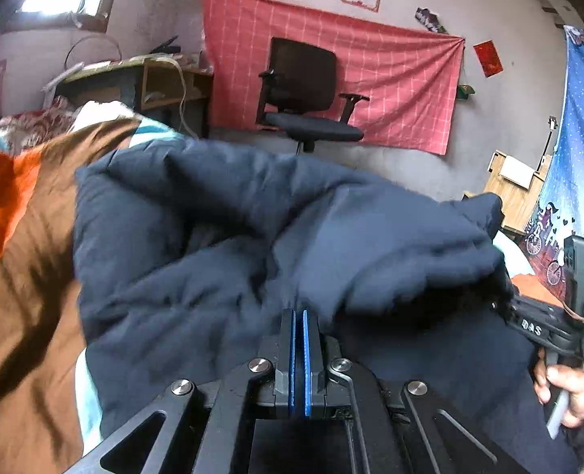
i need the depth for the point at x=233, y=274
Answer in cm.
Answer:
Along the camera's viewing axis, the point at x=233, y=274 is 14 cm out.
how about the point at x=306, y=88, is it farther than 50 cm from the camera
Return a boolean.
Answer:
true
Does the point at x=236, y=304 sit beyond the 25 cm mark from the camera? Return a boolean.
Answer:
false
What's the straight distance from the point at x=306, y=88 over to the point at x=376, y=59 in cm?
Answer:
Straight-line distance, the point at x=306, y=88 to the point at x=376, y=59: 59 cm.
Is the point at x=332, y=104 more in the foreground than the point at x=169, y=83? Return a boolean.
Answer:
false
How far does the camera sit from the point at x=376, y=59 in cm?
Answer:
The range from the camera to the point at x=376, y=59 is 129 cm.
